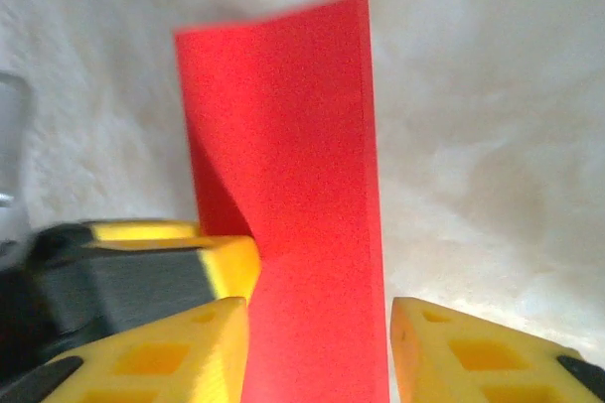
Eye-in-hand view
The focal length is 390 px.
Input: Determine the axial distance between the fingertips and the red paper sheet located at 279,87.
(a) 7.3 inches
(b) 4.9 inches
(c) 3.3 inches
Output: c
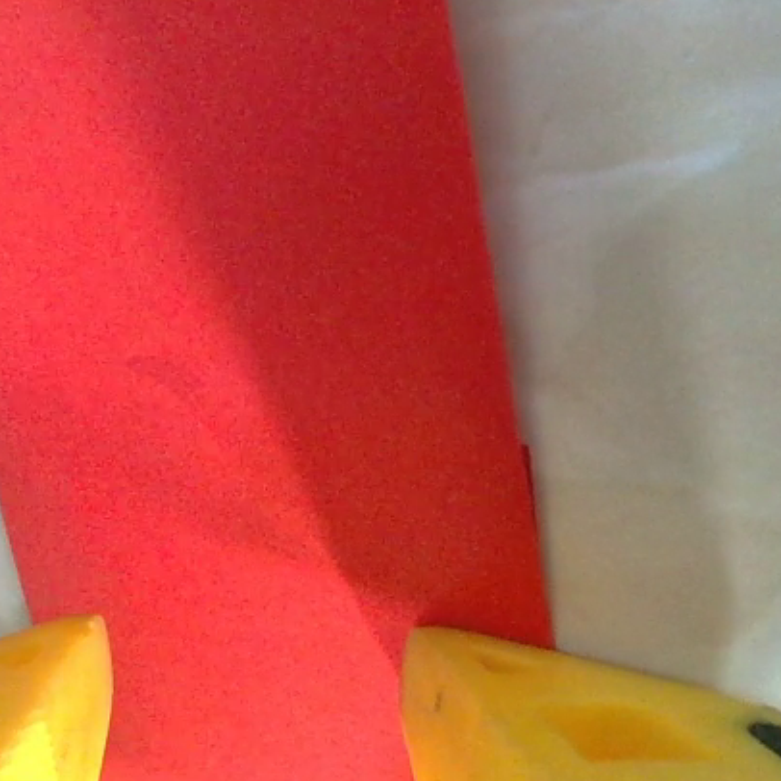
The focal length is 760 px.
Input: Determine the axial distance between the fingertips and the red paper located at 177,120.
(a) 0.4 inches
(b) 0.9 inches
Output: b
